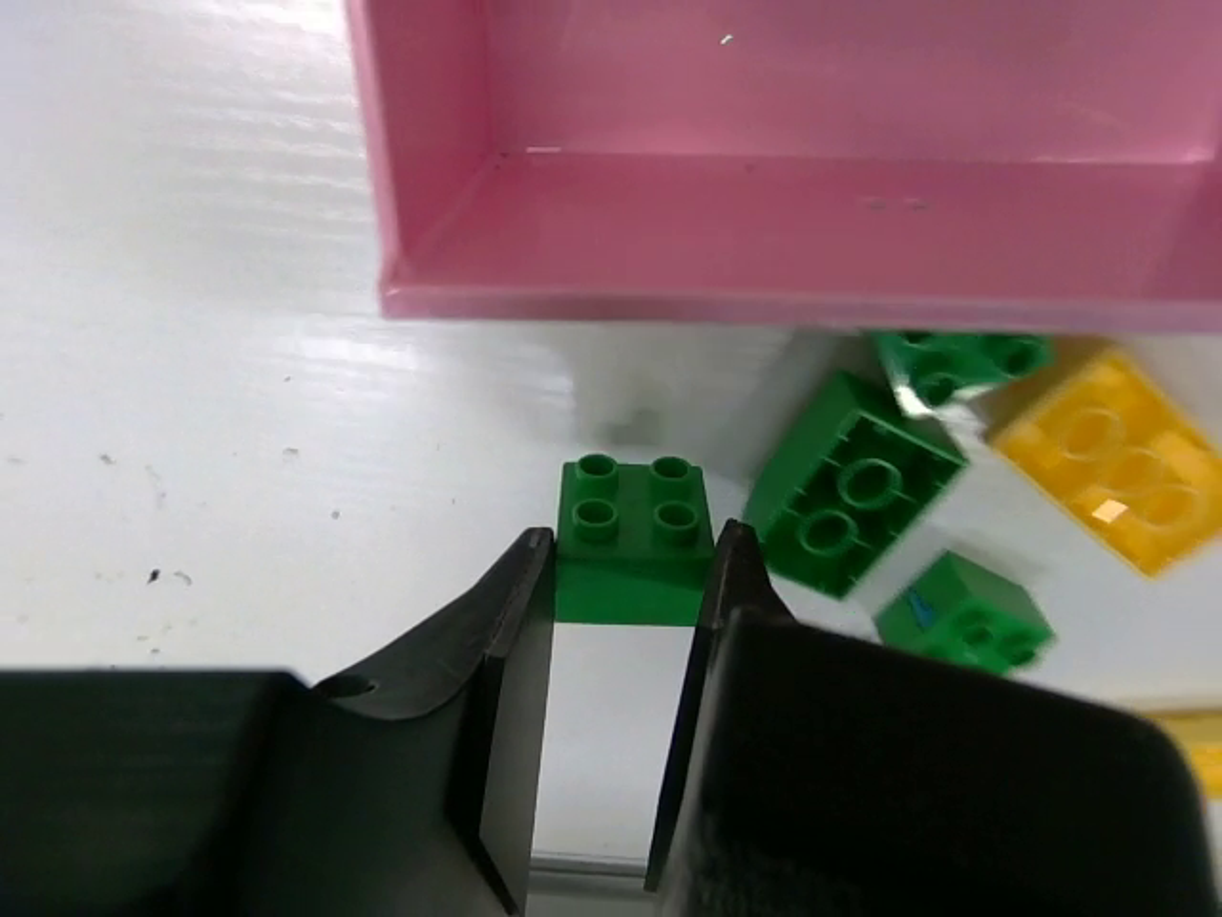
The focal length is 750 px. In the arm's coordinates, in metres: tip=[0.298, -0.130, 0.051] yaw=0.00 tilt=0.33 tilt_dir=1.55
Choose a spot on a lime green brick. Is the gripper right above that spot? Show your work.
Lime green brick: at (634, 533)
Going straight down, the gripper lands at: (580, 549)
Gap right in the picture ≈ 0.011 m
Gap up in the picture ≈ 0.001 m
Picture right, in the arm's axes = (cos(yaw), sin(yaw)) = (cos(0.00), sin(0.00)) = (1.000, 0.000)
Picture up, in the arm's axes = (-sin(yaw), cos(yaw)) = (0.000, 1.000)
Move = gap right × picture right + gap up × picture up = 0.011 × (1.000, 0.000) + 0.001 × (0.000, 1.000) = (0.011, 0.001) m
Goal = tip + move = (0.298, -0.130) + (0.011, 0.001) = (0.309, -0.129) m
Length of the move = √(0.011² + 0.001²) = 0.011 m
Lined up (within 0.02 m)? 0.011 < 0.02, so yes
